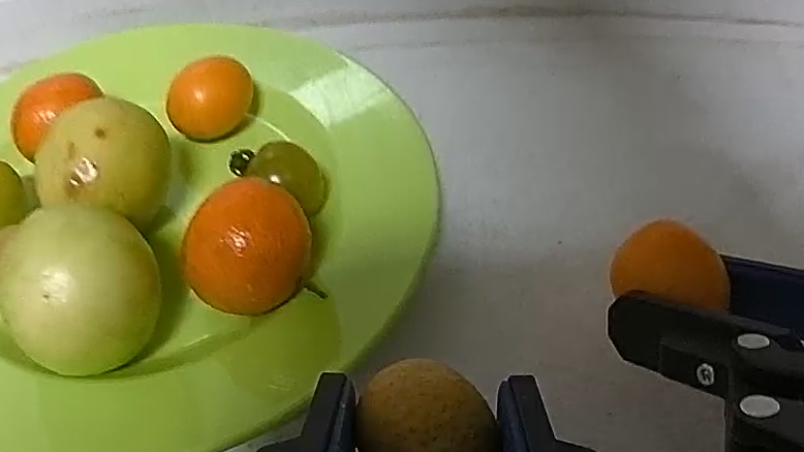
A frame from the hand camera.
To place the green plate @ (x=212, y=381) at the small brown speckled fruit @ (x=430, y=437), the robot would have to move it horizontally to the right in the image.
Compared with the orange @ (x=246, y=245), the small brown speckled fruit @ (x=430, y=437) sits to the right in the photo.
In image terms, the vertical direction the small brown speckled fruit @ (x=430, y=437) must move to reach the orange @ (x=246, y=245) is up.
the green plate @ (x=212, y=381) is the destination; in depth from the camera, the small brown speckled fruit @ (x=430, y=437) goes farther
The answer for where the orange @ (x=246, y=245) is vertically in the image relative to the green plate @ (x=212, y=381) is up.
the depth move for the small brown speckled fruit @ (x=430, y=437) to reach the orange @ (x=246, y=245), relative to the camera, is farther
